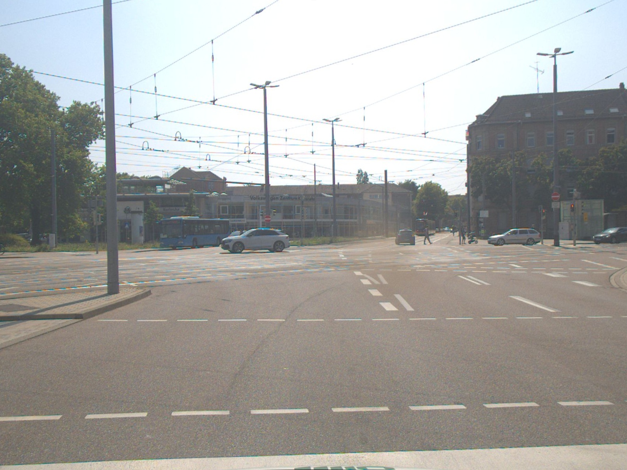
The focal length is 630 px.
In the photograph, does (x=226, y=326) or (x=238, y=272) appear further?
(x=238, y=272)

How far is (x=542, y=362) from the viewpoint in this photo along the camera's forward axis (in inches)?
298

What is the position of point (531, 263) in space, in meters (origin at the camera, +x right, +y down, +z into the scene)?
(9.45, 1.16, 27.42)

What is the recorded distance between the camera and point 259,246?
1785 inches

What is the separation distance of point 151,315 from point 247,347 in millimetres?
3807

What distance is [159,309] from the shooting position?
12.7m

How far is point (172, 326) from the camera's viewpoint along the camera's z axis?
10418mm

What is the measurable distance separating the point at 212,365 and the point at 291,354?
114 centimetres

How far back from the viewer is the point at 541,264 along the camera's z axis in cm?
2644

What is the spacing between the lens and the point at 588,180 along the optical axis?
78.8 metres

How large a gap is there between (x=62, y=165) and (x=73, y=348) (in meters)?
64.2

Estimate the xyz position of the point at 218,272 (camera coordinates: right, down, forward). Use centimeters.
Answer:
(-346, 131, 2298)

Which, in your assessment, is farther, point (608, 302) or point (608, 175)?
point (608, 175)

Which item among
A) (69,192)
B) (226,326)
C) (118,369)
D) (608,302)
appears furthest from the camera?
(69,192)

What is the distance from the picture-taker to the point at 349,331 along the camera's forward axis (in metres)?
9.95

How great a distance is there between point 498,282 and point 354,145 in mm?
14127

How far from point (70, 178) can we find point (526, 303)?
71528mm

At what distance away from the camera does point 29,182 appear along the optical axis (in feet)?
214

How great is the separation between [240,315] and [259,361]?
4384 millimetres

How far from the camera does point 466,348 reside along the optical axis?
8.58m

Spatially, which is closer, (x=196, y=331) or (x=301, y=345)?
(x=301, y=345)

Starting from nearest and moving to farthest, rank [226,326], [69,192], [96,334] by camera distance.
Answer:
1. [96,334]
2. [226,326]
3. [69,192]

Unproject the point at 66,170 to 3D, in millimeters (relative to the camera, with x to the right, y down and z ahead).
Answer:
(-27885, -6986, 71374)
